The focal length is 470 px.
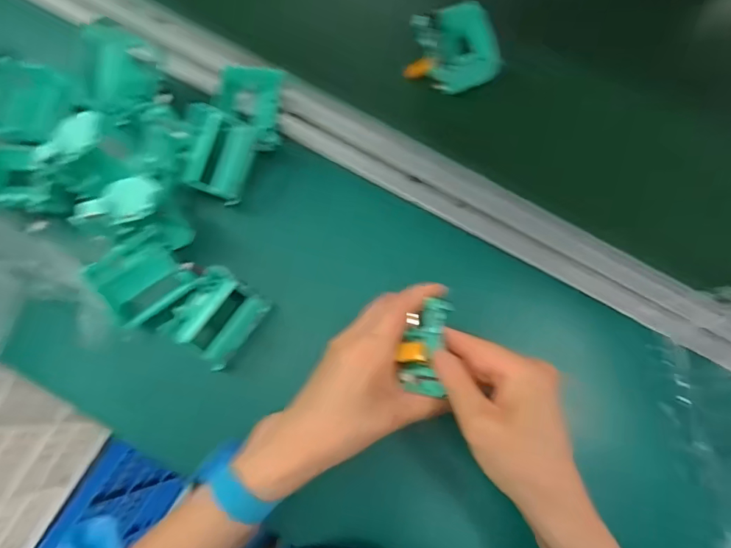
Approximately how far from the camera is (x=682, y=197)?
1.888 ft

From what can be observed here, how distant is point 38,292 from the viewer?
1.344 ft

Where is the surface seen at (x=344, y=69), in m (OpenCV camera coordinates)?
(-0.030, -0.313, 0.738)

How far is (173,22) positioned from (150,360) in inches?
13.55

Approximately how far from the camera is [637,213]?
620 millimetres

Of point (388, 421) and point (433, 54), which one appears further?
point (433, 54)

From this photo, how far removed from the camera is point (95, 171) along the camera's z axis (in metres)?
0.425

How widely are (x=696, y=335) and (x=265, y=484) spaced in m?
0.373

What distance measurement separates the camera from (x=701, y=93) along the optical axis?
22.12 inches

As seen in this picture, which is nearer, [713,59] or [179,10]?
[713,59]

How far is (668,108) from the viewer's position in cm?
59.5

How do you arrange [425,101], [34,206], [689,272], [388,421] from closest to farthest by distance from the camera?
[388,421], [34,206], [689,272], [425,101]

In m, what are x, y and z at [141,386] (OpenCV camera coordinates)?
(-0.202, 0.103, 0.438)

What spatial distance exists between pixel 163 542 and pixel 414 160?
0.370m

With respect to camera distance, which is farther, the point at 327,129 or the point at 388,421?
the point at 327,129

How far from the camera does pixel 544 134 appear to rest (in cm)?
71.4

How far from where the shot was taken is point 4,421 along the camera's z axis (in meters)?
0.516

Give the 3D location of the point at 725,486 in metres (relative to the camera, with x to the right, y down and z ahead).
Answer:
(0.287, 0.169, 0.350)

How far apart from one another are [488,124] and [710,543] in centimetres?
61.2

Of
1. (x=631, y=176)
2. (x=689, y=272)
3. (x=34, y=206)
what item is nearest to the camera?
(x=34, y=206)

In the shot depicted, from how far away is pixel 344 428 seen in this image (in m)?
0.309

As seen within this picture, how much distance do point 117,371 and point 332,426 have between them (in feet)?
0.745

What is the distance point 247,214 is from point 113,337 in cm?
15.6
